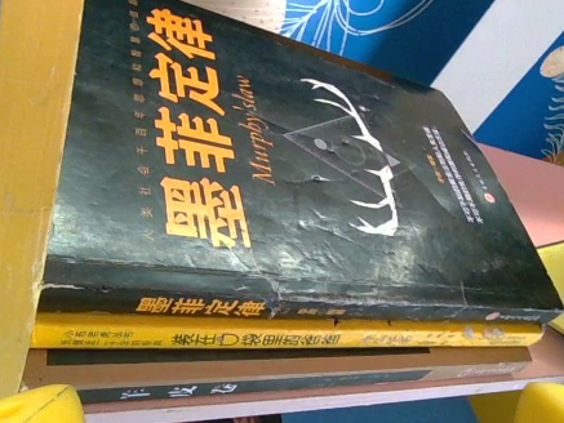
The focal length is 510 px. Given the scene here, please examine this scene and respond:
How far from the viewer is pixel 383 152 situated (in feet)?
0.734

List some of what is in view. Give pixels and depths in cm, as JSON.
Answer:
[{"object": "yellow side panel", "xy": [27, 169], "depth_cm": 8.9}]

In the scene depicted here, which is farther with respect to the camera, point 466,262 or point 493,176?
point 493,176

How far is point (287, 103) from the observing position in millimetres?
212

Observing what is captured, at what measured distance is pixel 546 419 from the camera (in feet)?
0.267

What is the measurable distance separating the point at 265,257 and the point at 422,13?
0.474 meters

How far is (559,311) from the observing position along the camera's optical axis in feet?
0.691

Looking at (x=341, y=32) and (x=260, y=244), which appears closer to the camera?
(x=260, y=244)

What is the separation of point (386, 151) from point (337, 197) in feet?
0.161

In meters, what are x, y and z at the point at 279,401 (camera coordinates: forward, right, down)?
(0.172, -0.001, 0.065)

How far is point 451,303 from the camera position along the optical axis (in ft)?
0.595

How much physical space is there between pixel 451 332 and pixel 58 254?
14.1cm

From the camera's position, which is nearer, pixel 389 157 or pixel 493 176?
pixel 389 157

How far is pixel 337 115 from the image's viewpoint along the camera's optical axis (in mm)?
225

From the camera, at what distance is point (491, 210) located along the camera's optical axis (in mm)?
234

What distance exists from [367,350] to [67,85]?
0.452ft

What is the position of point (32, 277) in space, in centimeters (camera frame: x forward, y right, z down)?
(9.8, -4.8, 1.3)

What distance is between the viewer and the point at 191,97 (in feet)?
0.609
